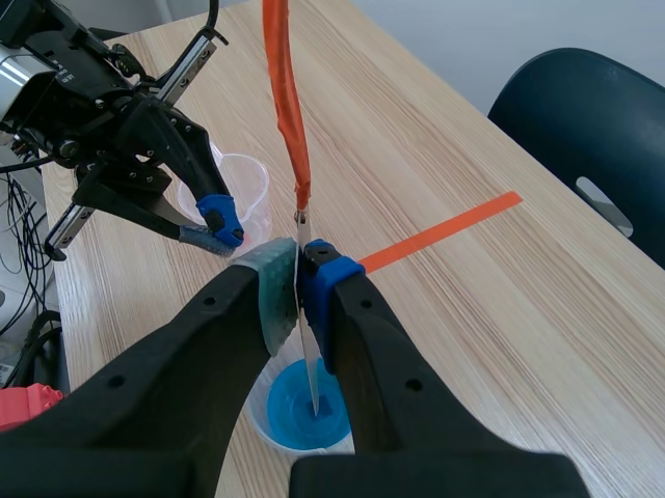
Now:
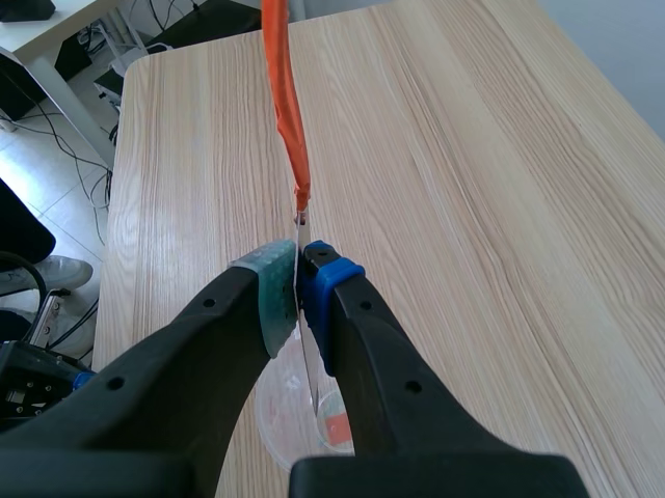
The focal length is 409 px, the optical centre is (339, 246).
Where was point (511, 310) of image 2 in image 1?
[341, 161]
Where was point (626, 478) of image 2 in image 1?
[412, 223]
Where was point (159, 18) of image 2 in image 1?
hidden
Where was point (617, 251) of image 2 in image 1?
[400, 120]
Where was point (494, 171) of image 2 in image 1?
[322, 92]
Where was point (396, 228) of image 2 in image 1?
[262, 134]
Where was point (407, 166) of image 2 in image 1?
[264, 99]
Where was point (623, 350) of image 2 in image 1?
[407, 166]
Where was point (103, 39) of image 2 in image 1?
out of view
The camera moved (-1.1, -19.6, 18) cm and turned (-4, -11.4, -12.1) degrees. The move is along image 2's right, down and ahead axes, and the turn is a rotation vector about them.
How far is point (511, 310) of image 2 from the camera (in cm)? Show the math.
Match in image 1: (341, 161)
Lens distortion: small
Without the rotation = (341, 161) rotated by (4, 11.4, 12.1) degrees = (446, 139)
Shift in y = 139 - 310 = -171 px
Pixels from centre = 139 - 246 = -107 px
Depth = (focal length * move down - pixels from centre * move ahead) / shift = (409 * (-19.6) - (-107) * 18) / (-171) = (-8016.4 - (-1926)) / (-171) = -6090.4 / (-171) = 35.6 cm
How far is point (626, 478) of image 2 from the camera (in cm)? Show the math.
Match in image 1: (412, 223)
Lens distortion: small
Without the rotation = (412, 223) rotated by (4, 11.4, 12.1) degrees = (507, 218)
Shift in y = 218 - 478 = -260 px
Pixels from centre = 218 - 246 = -28 px
Depth = (focal length * move down - pixels from centre * move ahead) / shift = (409 * (-19.6) - (-28) * 18) / (-260) = (-8016.4 - (-504)) / (-260) = -7512.4 / (-260) = 28.9 cm
